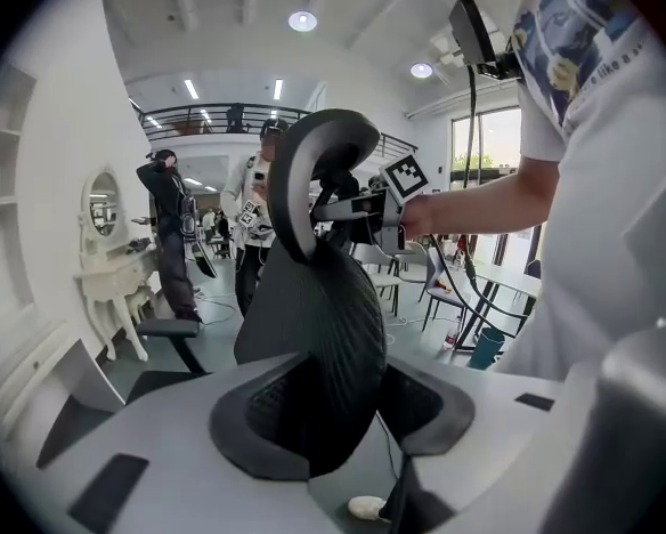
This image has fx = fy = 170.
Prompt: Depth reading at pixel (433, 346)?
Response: Around 1.38 meters.

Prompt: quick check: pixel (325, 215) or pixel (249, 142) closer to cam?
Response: Pixel (325, 215).

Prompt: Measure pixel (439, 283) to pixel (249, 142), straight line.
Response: Around 4.47 meters.

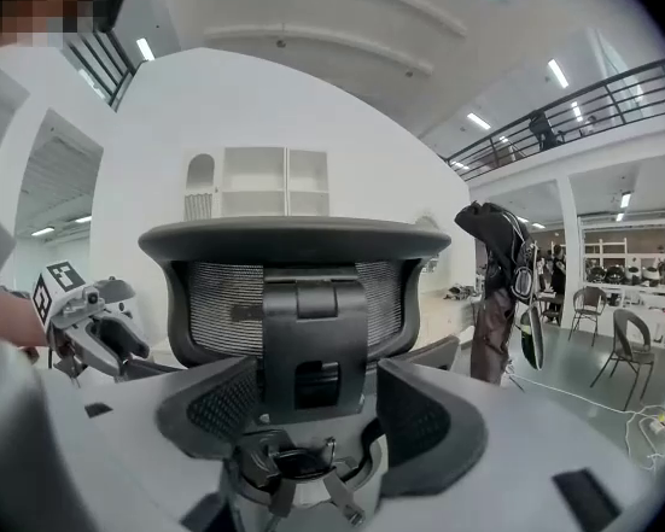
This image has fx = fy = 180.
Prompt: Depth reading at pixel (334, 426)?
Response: Around 0.32 meters.

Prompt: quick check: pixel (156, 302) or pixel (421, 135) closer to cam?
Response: Pixel (156, 302).

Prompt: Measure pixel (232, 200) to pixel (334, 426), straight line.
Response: Around 1.26 meters.

